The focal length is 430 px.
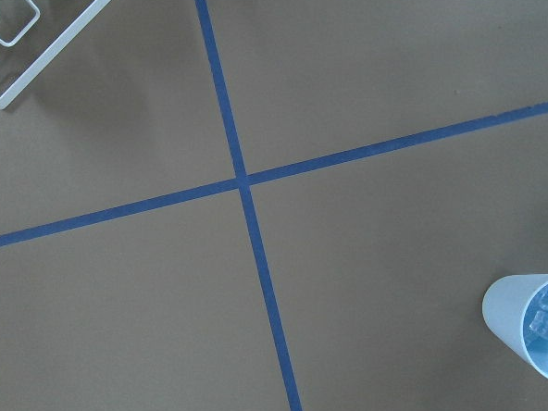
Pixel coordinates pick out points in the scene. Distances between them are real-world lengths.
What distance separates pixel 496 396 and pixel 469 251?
12.9 centimetres

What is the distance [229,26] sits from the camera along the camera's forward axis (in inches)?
15.67

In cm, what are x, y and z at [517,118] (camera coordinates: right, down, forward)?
(21.8, -7.7, 38.7)

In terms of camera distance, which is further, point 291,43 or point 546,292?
point 291,43

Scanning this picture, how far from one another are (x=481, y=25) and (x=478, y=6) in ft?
0.060

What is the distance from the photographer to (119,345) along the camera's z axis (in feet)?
1.265

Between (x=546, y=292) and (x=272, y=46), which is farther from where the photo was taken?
(x=272, y=46)

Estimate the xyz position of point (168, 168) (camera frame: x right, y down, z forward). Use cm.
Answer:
(-9.7, -3.4, 39.3)

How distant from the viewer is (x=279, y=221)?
38.8 cm

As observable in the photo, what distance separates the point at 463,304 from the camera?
1.248 ft

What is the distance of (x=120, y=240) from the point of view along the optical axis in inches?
15.36

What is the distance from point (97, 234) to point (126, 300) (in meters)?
0.065

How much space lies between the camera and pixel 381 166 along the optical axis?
1.273 ft

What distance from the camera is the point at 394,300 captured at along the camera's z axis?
0.382 meters

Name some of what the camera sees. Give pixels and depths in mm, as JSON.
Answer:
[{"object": "cup", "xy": [529, 326], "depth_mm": 358}]

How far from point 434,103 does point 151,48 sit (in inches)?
10.37

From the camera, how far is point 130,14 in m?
0.401
